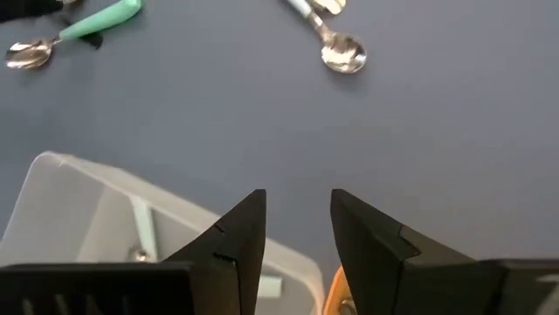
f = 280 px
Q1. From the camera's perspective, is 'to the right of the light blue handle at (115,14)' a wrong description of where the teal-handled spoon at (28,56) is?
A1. Yes.

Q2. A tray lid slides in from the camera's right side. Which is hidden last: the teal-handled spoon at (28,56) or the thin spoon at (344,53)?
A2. The teal-handled spoon.

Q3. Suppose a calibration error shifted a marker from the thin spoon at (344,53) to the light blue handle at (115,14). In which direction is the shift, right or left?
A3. Left.

